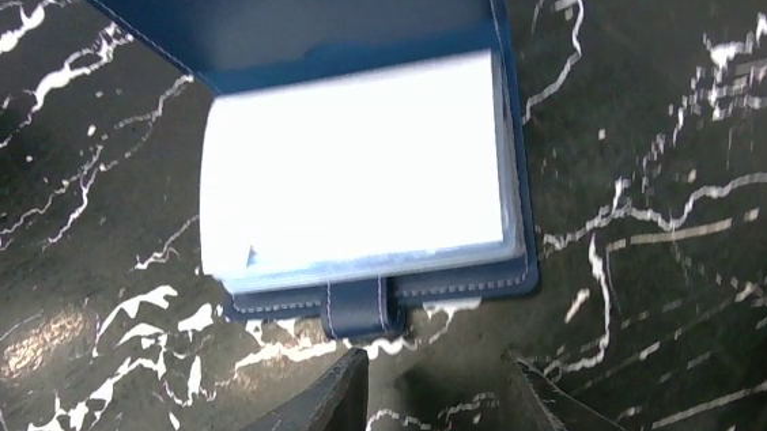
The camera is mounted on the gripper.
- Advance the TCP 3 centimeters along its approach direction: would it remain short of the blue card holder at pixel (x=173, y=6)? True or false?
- true
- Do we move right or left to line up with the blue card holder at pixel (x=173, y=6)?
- It's left for the blue card holder at pixel (x=173, y=6).
